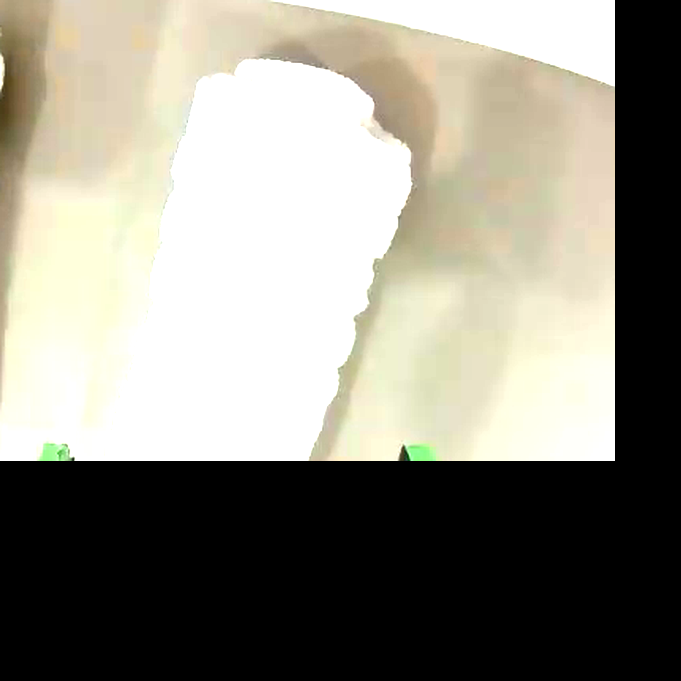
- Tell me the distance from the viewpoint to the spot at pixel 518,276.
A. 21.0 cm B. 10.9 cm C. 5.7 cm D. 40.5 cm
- A
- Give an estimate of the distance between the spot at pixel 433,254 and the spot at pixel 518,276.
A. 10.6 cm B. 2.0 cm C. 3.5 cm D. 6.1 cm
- C
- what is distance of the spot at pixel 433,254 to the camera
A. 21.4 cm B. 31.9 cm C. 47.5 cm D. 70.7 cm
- A
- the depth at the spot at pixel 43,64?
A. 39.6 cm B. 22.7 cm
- B
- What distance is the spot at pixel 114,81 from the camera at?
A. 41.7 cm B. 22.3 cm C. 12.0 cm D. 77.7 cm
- B
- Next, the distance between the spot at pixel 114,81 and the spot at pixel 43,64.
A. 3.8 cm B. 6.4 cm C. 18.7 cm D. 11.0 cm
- A
